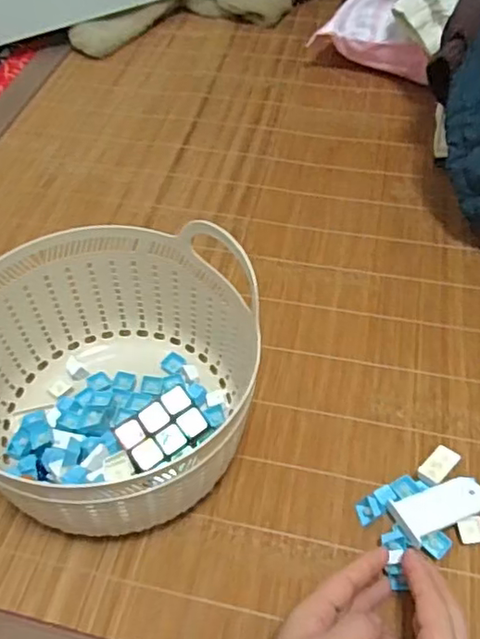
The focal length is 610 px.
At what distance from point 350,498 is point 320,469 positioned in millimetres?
33

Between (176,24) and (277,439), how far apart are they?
78.7 centimetres

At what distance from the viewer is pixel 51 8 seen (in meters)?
0.937

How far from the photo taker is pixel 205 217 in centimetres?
70.4

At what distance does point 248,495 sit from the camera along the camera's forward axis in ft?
1.571

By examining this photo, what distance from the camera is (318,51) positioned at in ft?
3.041

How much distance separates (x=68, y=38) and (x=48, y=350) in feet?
2.108

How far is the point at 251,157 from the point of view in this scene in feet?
2.535

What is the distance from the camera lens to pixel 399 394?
0.537m

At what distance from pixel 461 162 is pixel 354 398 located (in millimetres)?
263

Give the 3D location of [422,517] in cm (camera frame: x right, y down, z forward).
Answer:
(13.4, 14.6, 45.0)

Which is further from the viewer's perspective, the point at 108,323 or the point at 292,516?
the point at 108,323

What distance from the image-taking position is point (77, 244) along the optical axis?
1.662ft

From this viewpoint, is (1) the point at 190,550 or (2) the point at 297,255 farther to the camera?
(2) the point at 297,255

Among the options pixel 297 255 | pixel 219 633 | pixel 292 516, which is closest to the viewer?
pixel 219 633

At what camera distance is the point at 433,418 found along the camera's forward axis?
0.523 m

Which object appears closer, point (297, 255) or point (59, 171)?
point (297, 255)

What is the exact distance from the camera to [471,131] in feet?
2.011

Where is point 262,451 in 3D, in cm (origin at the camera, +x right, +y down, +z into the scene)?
(1.8, 11.0, 50.1)

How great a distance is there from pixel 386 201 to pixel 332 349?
23.4cm

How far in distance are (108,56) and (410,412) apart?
2.417ft

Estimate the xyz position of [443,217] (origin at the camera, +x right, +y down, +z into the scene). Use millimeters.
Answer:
(229, -115, 697)

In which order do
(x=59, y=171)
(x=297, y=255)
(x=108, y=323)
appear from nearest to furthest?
(x=108, y=323)
(x=297, y=255)
(x=59, y=171)
